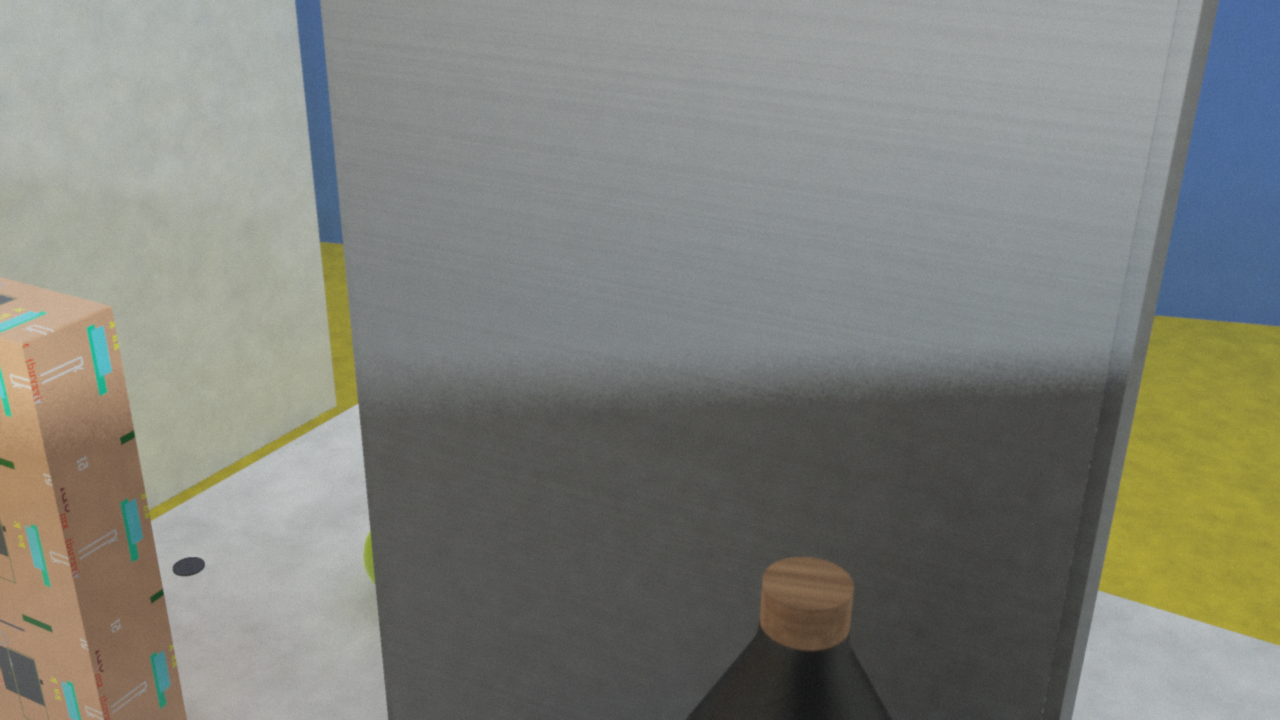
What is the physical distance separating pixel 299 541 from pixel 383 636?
1.105 ft

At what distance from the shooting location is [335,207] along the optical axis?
13.595ft

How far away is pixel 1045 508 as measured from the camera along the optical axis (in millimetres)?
472

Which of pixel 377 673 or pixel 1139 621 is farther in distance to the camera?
pixel 1139 621

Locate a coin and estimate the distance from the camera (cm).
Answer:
(188, 566), 94.8 cm

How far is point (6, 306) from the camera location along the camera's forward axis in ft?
2.024

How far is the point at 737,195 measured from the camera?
0.477m

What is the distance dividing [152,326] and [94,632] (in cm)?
206.6

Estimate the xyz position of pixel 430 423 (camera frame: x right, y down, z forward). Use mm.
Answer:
(-99, 30, 593)

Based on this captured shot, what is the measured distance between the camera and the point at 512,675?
63.5 centimetres

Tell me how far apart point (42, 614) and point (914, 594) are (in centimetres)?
45.4

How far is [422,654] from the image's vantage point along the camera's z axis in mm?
659

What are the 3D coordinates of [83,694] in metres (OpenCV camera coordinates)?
(-0.299, 0.180, 0.673)

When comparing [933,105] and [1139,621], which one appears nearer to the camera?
[933,105]

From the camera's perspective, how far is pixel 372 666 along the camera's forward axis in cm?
84.9

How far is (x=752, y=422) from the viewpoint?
0.514 m

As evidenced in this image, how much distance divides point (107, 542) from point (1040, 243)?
0.487 metres

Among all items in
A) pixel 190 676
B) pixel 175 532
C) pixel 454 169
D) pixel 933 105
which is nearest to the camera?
pixel 933 105
